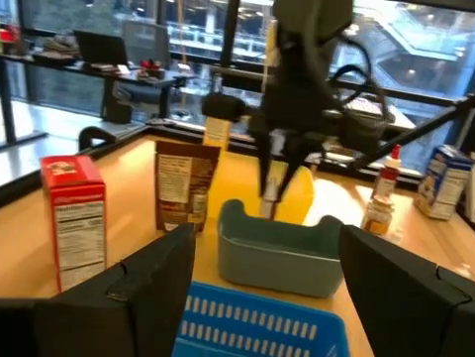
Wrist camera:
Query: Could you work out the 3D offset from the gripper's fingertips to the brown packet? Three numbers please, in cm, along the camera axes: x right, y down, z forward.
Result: (-7.1, -4.3, 28.0)
